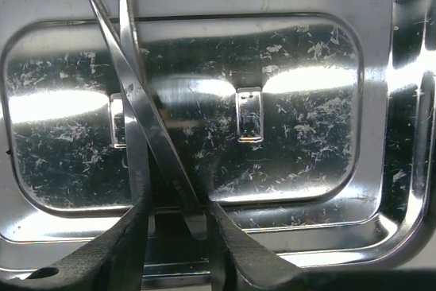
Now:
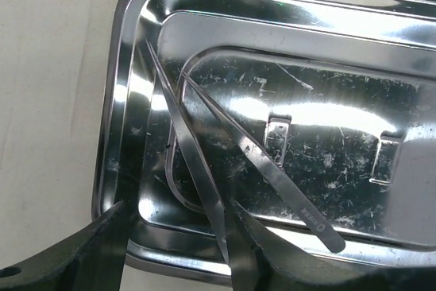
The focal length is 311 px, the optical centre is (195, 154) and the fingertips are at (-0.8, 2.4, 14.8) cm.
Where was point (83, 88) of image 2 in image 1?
out of view
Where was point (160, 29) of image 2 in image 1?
out of view
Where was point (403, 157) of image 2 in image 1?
[268, 107]
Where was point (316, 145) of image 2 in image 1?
[170, 114]
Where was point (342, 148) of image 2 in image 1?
[199, 111]
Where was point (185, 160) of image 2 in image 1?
[32, 163]
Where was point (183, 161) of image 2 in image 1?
[32, 165]
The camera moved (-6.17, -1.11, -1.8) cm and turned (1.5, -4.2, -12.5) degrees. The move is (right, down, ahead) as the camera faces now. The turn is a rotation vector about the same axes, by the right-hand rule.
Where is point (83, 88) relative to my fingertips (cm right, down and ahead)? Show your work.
Match in image 1: out of view, so can't triangulate
Depth by eye ≈ 16.9 cm
Right of the camera = (x - centre x) · depth / focal length = (83 - 195) · 16.9 / 311 = -6.1 cm
Down from the camera = (y - centre y) · depth / focal length = (88 - 154) · 16.9 / 311 = -3.6 cm
Offset = (right, down, depth) - fingertips = (-6.1, -3.6, 16.9) - (-0.8, 2.4, 14.8) = (-5.3, -6.0, 2.1) cm
Would the fingertips close on that exact spot? no
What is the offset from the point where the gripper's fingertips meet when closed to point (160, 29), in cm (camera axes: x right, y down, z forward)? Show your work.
Match in image 1: out of view, so can't triangulate
Depth by eye ≈ 16.3 cm
Right of the camera = (x - centre x) · depth / focal length = (160 - 195) · 16.3 / 311 = -1.8 cm
Down from the camera = (y - centre y) · depth / focal length = (29 - 154) · 16.3 / 311 = -6.6 cm
Offset = (right, down, depth) - fingertips = (-1.8, -6.6, 16.3) - (-0.8, 2.4, 14.8) = (-1.0, -9.0, 1.5) cm
Would the fingertips close on that exact spot? no
